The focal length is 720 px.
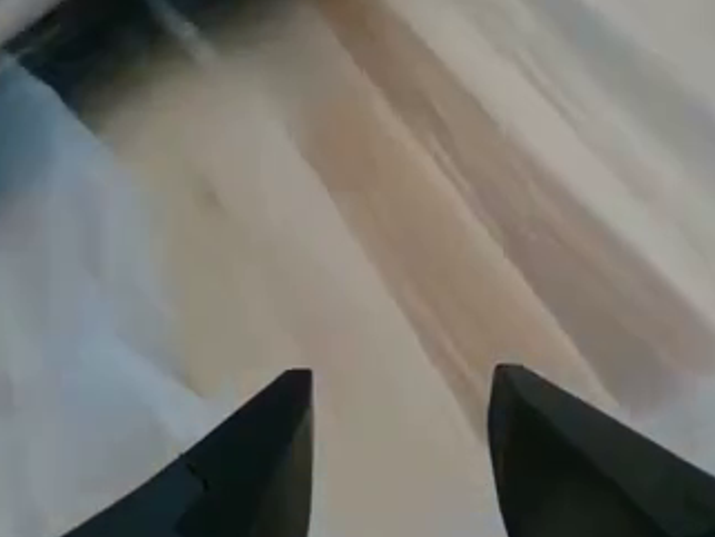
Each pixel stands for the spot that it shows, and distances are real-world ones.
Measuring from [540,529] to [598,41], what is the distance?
0.227 meters

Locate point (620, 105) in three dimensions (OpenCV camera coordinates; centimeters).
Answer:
(9.2, -5.7, 25.9)

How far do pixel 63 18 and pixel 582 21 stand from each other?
0.833 ft

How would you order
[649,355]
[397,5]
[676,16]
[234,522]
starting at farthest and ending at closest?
1. [397,5]
2. [676,16]
3. [649,355]
4. [234,522]

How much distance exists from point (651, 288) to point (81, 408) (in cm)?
21.9

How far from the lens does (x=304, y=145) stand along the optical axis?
0.300 metres

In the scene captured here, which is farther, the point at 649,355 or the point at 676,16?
the point at 676,16

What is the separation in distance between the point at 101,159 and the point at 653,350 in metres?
0.251

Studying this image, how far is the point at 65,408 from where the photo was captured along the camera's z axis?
293 mm

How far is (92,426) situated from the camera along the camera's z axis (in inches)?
11.23

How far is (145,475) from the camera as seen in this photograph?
0.269 metres

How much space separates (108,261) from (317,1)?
0.149m

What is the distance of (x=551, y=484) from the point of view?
0.271 ft

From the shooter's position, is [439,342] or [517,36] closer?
[439,342]

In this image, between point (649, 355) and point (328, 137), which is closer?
point (649, 355)

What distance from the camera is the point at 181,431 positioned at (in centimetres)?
27.1

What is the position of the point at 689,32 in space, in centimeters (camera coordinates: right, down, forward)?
(11.7, -8.3, 26.0)

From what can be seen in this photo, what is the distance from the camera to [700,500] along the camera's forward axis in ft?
0.219

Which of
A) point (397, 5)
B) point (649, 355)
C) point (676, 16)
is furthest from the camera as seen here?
point (397, 5)

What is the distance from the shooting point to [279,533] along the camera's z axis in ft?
0.245

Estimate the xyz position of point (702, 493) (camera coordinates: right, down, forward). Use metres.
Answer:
(0.032, 0.021, 0.068)

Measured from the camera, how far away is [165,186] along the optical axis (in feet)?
1.042
